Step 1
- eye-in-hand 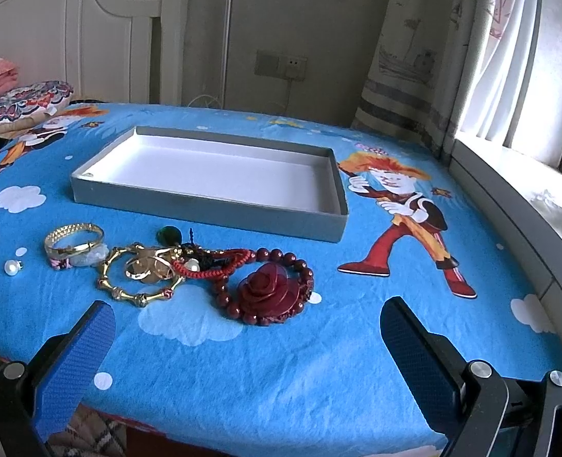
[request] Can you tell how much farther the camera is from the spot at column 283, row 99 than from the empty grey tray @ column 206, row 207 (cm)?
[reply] 77.8
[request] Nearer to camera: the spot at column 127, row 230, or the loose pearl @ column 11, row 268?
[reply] loose pearl @ column 11, row 268
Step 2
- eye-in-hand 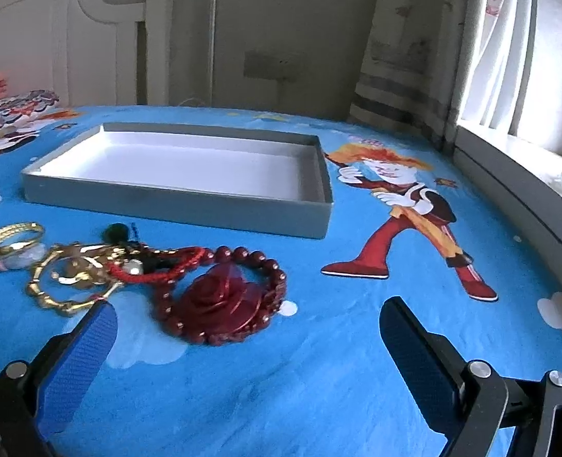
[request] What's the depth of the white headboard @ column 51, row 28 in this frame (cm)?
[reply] 81.5
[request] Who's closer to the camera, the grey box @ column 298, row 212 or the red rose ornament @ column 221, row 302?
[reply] red rose ornament
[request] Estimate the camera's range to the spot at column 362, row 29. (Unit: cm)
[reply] 87.8
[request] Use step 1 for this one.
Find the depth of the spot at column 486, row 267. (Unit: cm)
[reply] 31.8
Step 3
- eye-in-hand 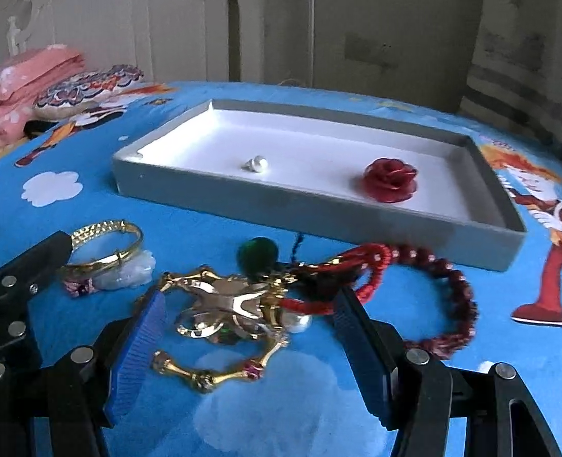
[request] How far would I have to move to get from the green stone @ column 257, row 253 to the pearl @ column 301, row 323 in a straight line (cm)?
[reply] 5.5
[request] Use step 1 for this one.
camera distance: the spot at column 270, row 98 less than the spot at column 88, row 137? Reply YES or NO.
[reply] NO
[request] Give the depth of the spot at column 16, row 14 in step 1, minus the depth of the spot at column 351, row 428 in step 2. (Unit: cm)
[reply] 64.7
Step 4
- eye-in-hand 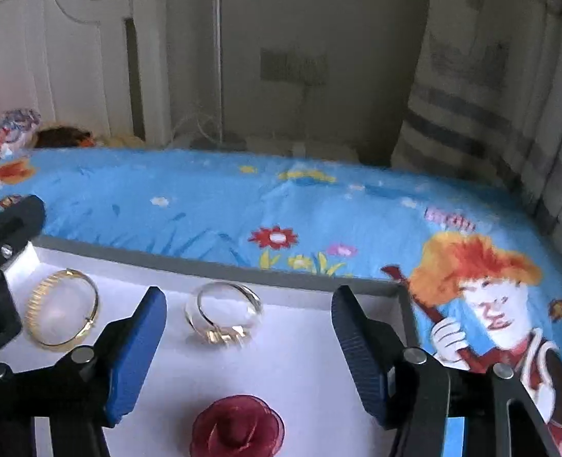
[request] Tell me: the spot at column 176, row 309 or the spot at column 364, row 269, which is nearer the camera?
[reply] spot at column 176, row 309
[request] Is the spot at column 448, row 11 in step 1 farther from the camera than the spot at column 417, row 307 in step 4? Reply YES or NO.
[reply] YES
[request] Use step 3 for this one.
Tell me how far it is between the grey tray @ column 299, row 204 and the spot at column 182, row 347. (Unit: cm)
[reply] 10.3
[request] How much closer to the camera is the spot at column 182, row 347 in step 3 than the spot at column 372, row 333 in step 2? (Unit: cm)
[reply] 4.9
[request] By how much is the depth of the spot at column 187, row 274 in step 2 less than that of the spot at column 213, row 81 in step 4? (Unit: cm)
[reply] 58.6
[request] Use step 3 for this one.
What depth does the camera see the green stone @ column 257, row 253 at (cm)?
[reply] 18.0
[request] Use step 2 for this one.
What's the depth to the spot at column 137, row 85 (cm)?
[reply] 97.4
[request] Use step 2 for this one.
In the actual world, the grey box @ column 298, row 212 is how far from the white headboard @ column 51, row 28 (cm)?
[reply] 131.8
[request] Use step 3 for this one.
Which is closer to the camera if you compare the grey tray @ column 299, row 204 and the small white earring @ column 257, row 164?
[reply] grey tray
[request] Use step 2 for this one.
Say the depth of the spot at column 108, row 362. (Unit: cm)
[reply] 13.7
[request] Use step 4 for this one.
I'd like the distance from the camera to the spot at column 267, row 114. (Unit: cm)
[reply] 84.3
